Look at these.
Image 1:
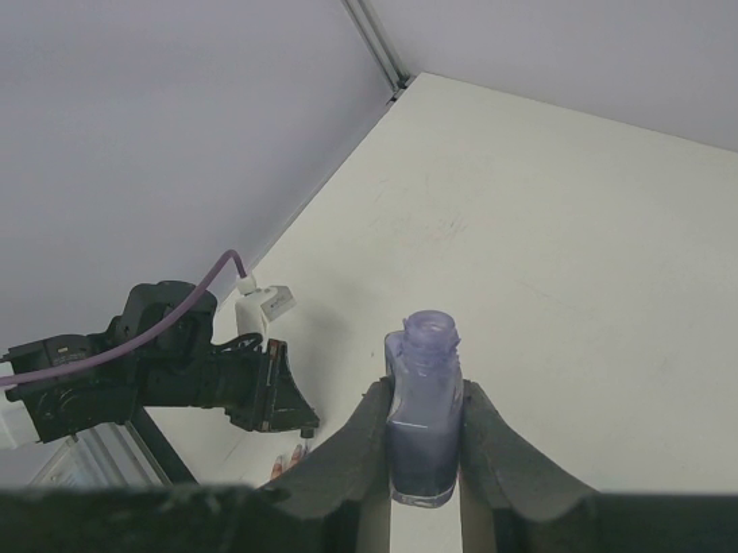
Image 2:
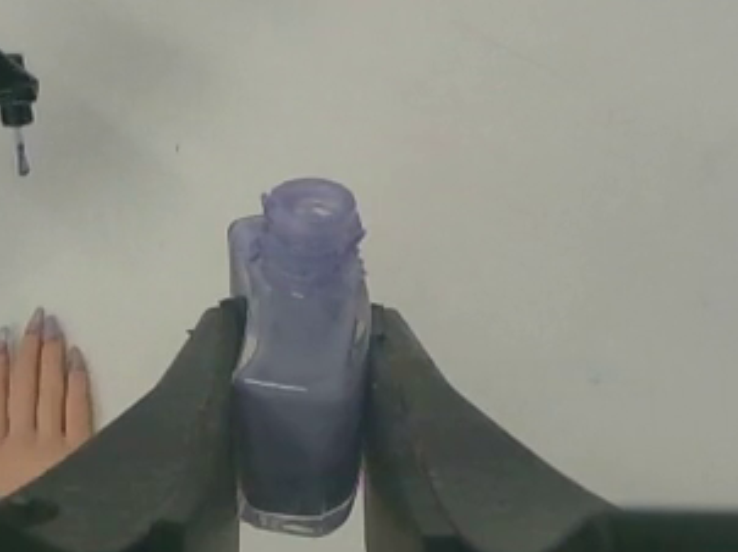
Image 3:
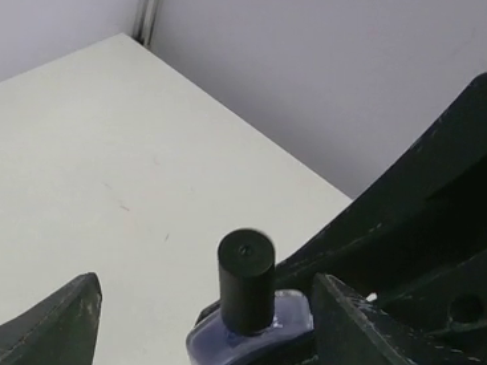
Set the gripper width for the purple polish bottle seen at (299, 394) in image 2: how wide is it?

0.7 inches

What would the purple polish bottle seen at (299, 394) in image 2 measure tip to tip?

1.8 inches

